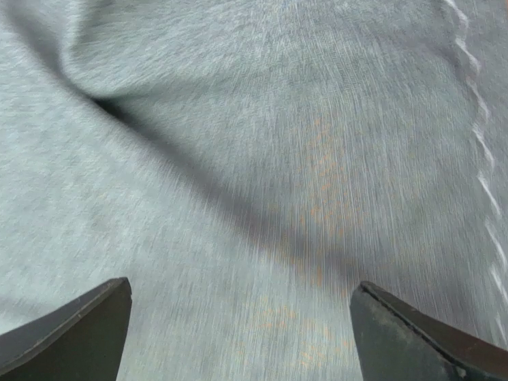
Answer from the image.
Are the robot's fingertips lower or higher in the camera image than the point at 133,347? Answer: higher
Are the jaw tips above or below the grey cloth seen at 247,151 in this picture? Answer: below
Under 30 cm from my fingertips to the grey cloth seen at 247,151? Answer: yes
